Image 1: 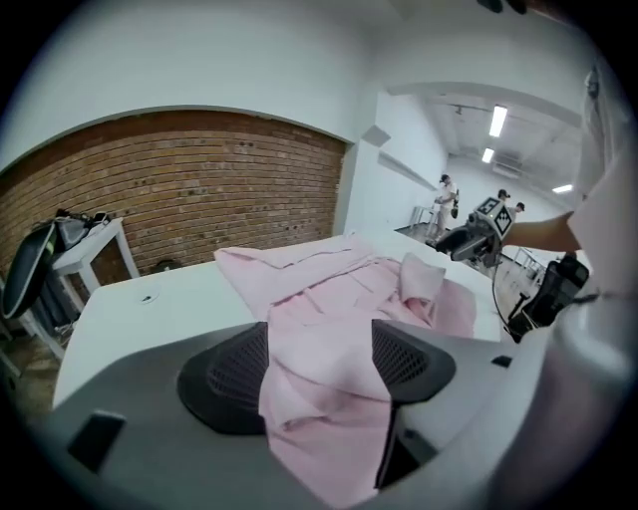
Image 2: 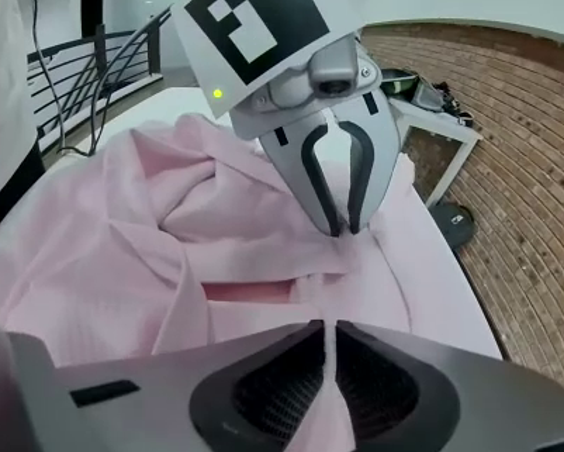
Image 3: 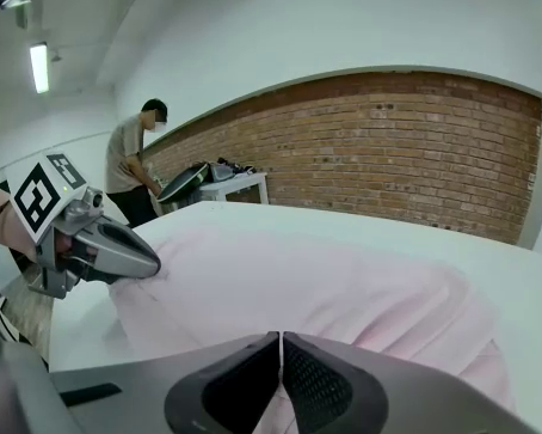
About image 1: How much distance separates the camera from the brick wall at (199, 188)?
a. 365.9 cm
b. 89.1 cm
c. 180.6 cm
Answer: b. 89.1 cm
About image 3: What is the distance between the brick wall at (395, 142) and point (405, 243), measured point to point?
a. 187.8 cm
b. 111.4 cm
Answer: b. 111.4 cm
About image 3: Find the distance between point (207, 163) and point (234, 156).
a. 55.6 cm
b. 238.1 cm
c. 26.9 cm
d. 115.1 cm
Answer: a. 55.6 cm
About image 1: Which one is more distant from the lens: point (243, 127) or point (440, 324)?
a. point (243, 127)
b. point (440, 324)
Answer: a. point (243, 127)
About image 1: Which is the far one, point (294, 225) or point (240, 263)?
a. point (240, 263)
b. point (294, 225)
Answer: b. point (294, 225)
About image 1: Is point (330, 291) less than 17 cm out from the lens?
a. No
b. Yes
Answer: a. No
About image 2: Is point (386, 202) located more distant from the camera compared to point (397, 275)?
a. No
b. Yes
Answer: b. Yes
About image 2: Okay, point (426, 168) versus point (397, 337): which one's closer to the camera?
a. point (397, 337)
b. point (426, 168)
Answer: a. point (397, 337)
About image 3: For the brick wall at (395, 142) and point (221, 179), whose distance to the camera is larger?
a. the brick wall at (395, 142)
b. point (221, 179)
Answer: b. point (221, 179)
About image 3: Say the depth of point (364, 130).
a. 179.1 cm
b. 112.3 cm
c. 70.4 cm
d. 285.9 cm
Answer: b. 112.3 cm
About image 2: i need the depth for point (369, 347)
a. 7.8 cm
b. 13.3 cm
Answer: a. 7.8 cm
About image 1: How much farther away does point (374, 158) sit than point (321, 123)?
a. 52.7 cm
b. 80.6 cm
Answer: a. 52.7 cm
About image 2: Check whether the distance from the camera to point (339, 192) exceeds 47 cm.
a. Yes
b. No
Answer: b. No
